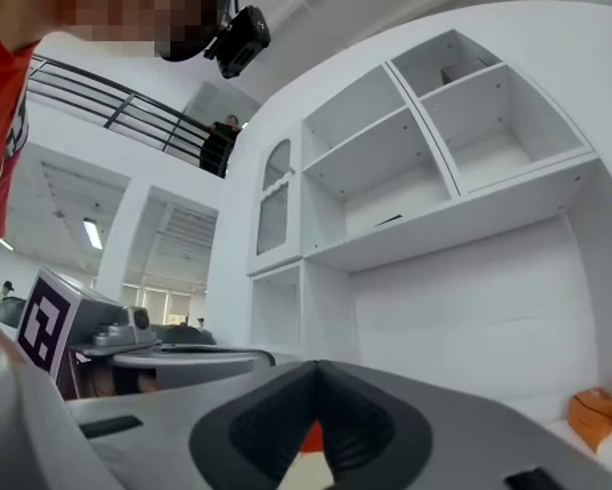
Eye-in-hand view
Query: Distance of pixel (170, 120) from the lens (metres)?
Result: ~2.20 m
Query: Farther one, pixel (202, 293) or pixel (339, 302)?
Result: Pixel (202, 293)
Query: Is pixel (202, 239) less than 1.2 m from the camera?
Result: No
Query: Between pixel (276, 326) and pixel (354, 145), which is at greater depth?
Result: Pixel (276, 326)
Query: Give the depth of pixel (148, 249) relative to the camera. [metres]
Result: ~3.10 m
